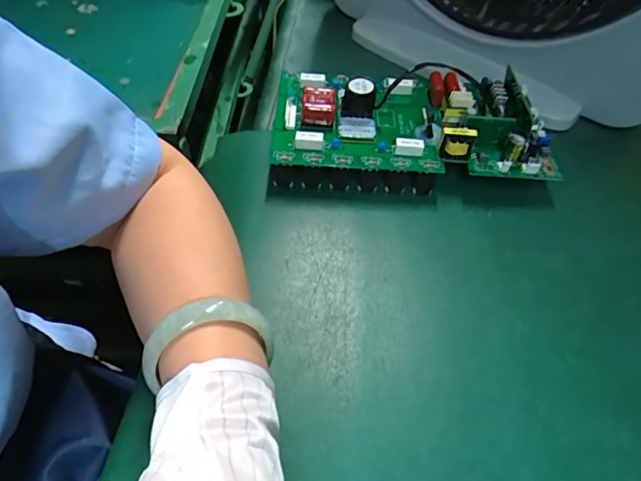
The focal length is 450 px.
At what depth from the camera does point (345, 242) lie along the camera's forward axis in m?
0.343

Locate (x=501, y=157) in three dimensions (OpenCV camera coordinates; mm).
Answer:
(145, -66, 362)

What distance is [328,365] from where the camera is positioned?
28.8 centimetres

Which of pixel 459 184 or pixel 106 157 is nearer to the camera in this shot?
pixel 106 157

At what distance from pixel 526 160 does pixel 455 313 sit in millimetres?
143

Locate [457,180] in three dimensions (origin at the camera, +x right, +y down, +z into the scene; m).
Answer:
(0.111, -0.049, 0.368)

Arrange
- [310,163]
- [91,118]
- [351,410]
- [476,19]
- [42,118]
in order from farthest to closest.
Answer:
[476,19] → [310,163] → [351,410] → [91,118] → [42,118]

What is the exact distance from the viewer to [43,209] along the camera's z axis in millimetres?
231

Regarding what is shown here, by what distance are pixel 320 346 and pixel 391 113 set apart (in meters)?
0.212

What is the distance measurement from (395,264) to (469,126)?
0.416 ft

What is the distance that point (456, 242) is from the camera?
1.140ft

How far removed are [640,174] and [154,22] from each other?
1.782 feet

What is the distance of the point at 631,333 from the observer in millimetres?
313

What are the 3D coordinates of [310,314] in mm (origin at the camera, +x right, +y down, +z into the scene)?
(-7, 50, 307)

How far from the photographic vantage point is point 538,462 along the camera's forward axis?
0.258 metres

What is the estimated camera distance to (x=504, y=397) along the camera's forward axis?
0.907ft

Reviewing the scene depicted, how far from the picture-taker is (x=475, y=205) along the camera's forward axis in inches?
14.56

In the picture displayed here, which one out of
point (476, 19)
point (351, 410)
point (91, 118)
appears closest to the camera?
point (91, 118)

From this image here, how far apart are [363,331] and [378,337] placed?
0.011 m

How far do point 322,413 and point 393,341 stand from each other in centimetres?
6.6

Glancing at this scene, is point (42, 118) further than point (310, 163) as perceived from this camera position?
No

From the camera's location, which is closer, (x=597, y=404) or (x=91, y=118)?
(x=91, y=118)

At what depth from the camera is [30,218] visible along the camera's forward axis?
23.3 cm
